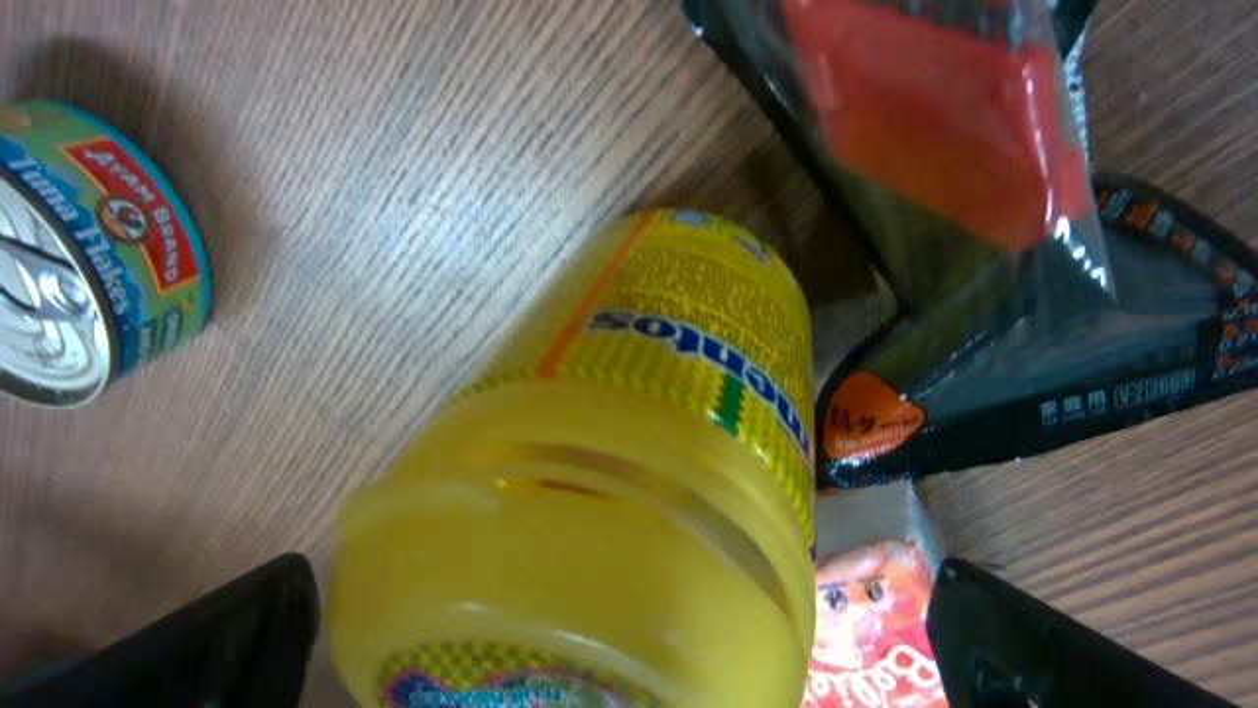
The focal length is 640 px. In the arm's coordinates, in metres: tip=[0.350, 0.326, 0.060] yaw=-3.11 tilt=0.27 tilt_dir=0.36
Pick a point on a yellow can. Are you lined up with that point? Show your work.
Yellow can: pixel (574, 569)
Spot straight below the gripper: (696, 361)
Gap right in the picture: about 0.002 m
Gap up in the picture: about 0.033 m (measured in the arm's xy plane; from this camera angle, the point appears below the landing spot)
Picture right, in the arm's axes = (cos(yaw), sin(yaw)) = (cos(-3.11), sin(-3.11)) = (-1.000, -0.032)
Picture up, in the arm's axes = (-sin(yaw), cos(yaw)) = (0.032, -1.000)
Move = gap right * picture right + gap up * picture up = 0.002 * (-1.000, -0.032) + 0.033 * (0.032, -1.000) = (-0.001, -0.033) m
Goal = tip + move = (0.350, 0.326) + (-0.001, -0.033) = (0.349, 0.293) m
Distance to move = sqrt((-0.001)^2 + (-0.033)^2) = 0.033 m
Lined up (within 0.02 m)? 0.033 >= 0.02, so no
